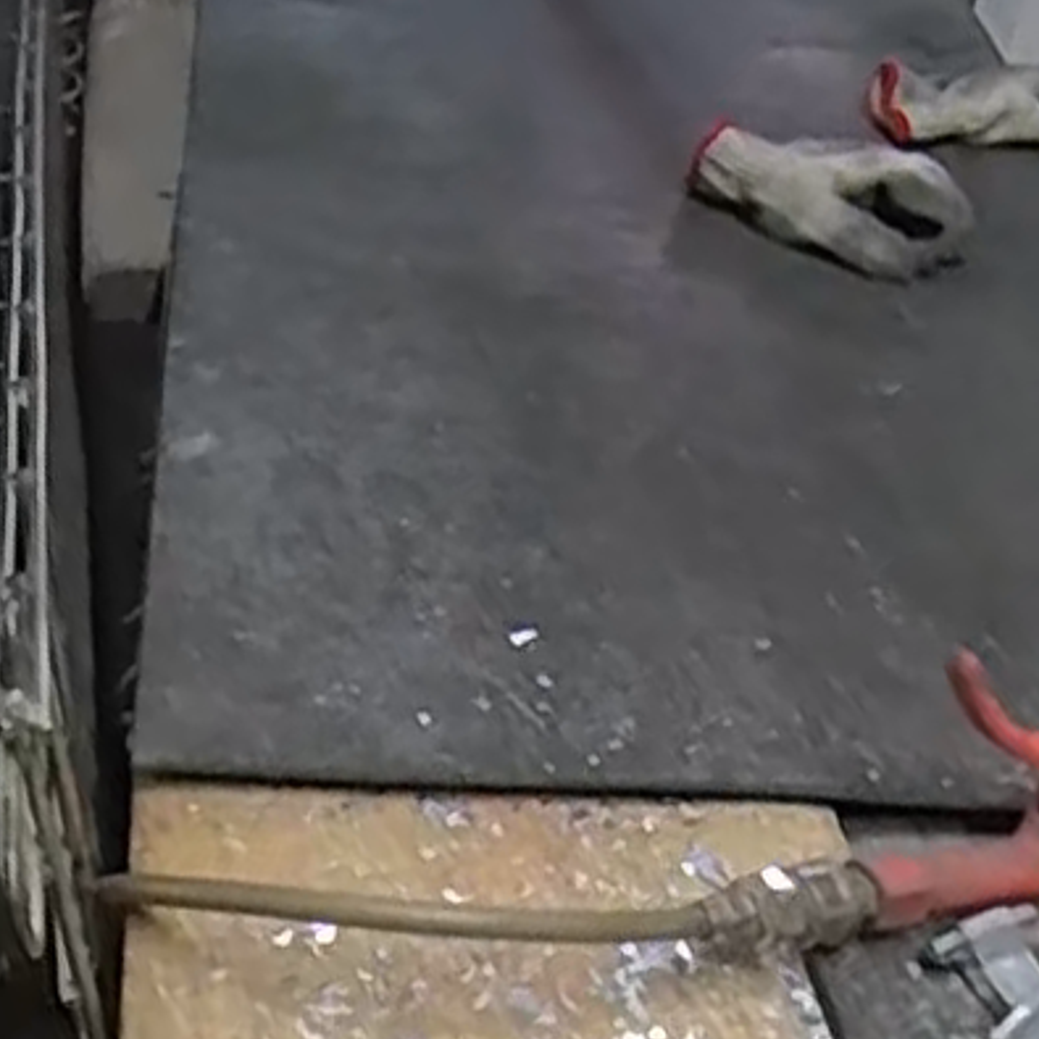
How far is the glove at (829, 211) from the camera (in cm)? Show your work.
Endpoints: (691, 163), (969, 232)
Real span ~ 16.2 cm
Span in the image = sqrt((969 - 691)**2 + (232 - 163)**2) = 286 px
Focal length ~ 1580 px
Depth = focal length * real span / span in the image = 1580 * 16.2 / 286 = 89.5 cm
